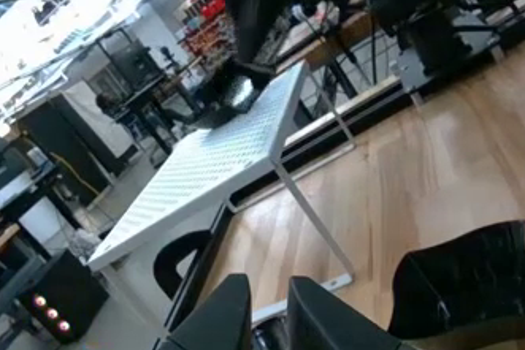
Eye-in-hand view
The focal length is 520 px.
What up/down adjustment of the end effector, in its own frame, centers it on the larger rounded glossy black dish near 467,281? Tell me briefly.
The gripper should go 105 millimetres down.
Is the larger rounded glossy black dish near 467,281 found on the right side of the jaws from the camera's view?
yes
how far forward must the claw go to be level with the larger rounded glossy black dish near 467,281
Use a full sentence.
In the gripper's forward direction, the gap from the tips to the larger rounded glossy black dish near 467,281 measures 213 millimetres.
